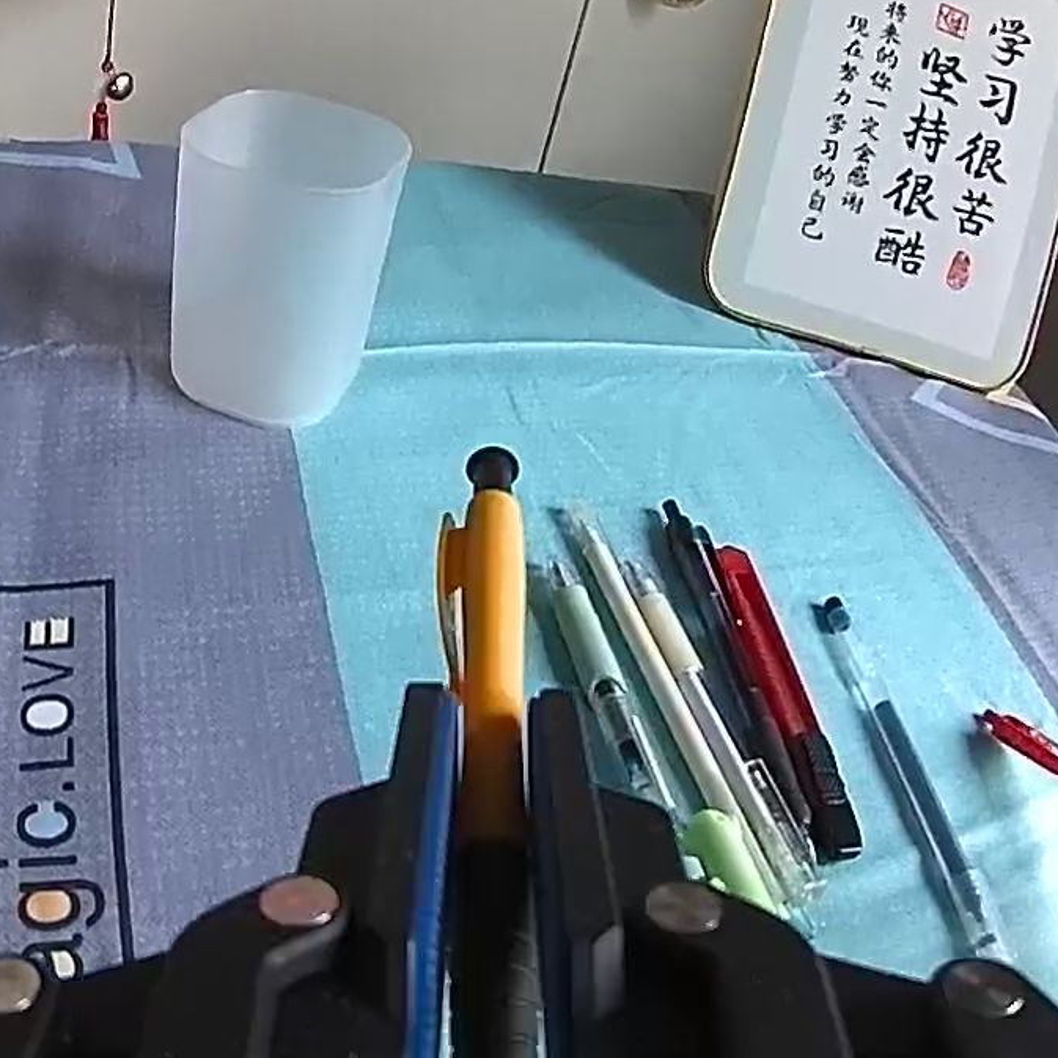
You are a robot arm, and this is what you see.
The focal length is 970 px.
1. What are the coordinates, in centimetres, of the frosted plastic cup in a camera-centered frame with axes x forward, y left, z up?
(29.4, 8.3, 5.6)
